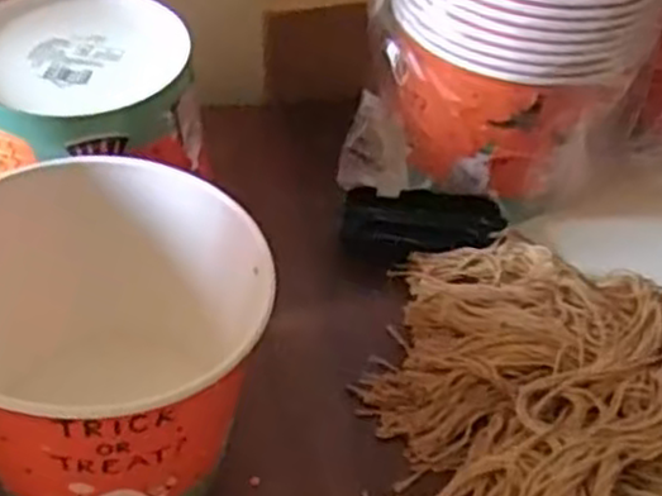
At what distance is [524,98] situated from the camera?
56.4 centimetres

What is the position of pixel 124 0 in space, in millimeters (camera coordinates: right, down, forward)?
(-126, -151, 539)

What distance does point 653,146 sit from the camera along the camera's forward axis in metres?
0.656

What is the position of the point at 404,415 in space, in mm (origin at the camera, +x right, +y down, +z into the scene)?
(42, 97, 512)

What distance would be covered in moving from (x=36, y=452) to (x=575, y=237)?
435mm

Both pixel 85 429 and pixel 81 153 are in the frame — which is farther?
pixel 81 153

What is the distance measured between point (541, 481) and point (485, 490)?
31 mm

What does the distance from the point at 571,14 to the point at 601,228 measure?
0.202 m

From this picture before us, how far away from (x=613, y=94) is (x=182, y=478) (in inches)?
14.40

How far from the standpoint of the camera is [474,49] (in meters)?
0.551

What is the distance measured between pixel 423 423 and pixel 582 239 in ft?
0.783

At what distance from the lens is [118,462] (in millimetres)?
387

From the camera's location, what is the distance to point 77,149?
458 mm

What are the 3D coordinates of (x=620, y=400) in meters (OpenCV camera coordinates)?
(0.156, 0.083, 0.484)

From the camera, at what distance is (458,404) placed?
0.502m

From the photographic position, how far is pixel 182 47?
50.3cm

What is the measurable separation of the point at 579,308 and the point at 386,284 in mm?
125

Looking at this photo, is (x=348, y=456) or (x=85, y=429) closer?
(x=85, y=429)

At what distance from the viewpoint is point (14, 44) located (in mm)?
503

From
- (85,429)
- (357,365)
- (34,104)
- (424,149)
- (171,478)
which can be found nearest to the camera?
(85,429)

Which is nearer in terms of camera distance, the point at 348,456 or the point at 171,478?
the point at 171,478

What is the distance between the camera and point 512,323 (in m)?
0.531

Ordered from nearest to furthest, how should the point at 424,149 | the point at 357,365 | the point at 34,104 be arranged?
the point at 34,104
the point at 357,365
the point at 424,149
